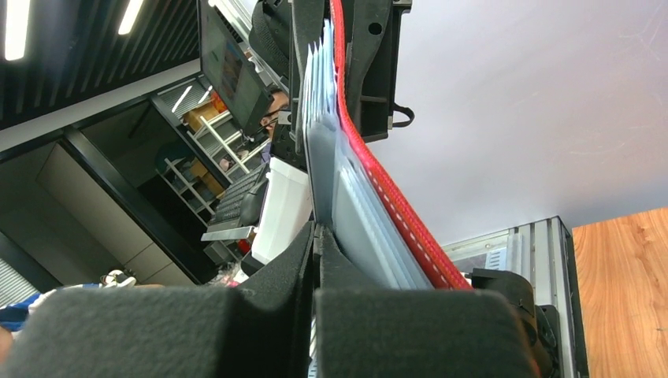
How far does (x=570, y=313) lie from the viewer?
1.514 ft

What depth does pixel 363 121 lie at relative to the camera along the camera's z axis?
21.3cm

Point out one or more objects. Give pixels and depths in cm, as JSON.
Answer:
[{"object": "fanned grey credit cards", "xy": [346, 213], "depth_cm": 11.7}]

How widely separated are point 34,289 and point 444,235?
140.67 inches

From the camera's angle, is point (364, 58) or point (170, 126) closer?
point (364, 58)

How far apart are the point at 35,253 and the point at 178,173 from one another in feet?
5.336

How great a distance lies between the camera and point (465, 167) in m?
0.649

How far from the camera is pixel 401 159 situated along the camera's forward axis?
0.701m

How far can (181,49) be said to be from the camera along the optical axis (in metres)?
4.301

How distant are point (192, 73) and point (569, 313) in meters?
4.932

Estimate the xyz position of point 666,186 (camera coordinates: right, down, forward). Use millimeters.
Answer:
(511, -1, 511)

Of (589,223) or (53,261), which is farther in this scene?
(53,261)

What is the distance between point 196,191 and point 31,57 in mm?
2186

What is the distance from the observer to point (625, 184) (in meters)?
0.537

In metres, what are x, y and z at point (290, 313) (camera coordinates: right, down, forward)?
(-0.007, 0.023, 0.061)

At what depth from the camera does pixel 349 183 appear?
0.116 meters

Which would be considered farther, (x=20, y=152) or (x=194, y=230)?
(x=194, y=230)

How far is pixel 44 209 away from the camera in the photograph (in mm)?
3625
